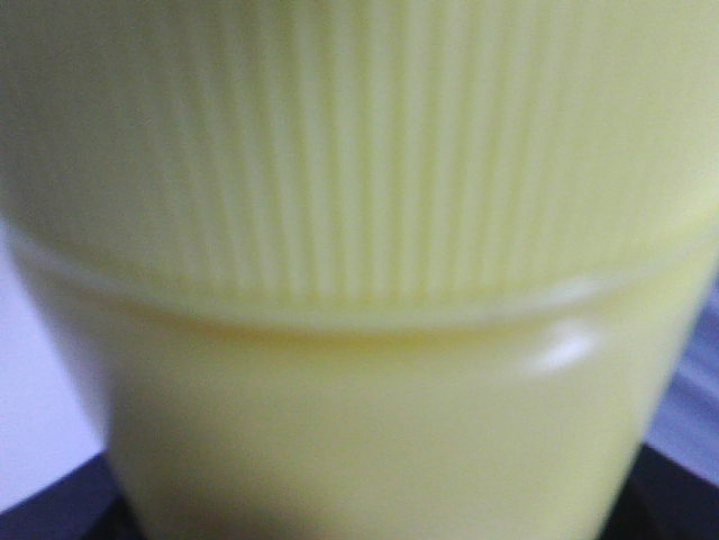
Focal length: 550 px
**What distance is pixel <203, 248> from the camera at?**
Looks like 6.6cm.

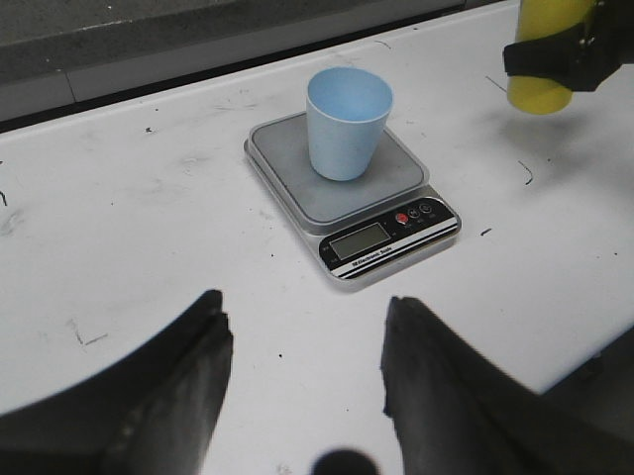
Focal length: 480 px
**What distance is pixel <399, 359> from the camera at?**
Looks like 11.0cm.

